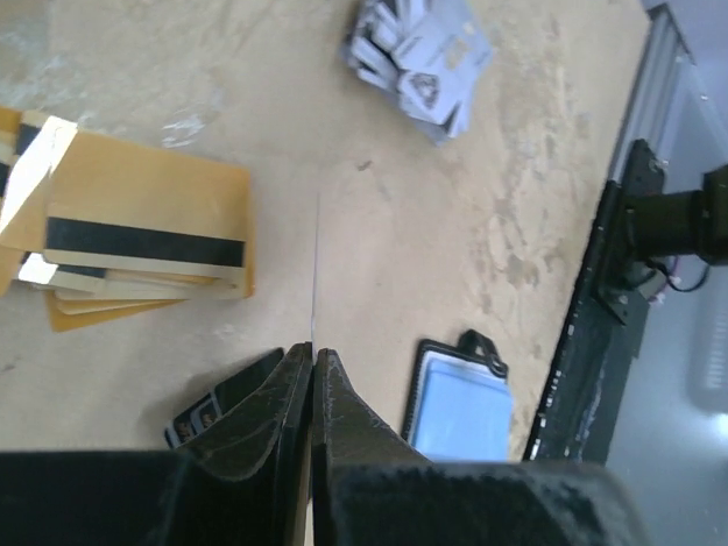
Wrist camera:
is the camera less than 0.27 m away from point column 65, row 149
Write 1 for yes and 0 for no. 1
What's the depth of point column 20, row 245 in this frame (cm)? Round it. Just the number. 18
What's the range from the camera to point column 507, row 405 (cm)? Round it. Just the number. 39
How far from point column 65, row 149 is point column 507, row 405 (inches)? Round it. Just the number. 13
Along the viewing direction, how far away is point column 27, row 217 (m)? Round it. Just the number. 0.18
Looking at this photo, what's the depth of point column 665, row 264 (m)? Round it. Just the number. 0.56
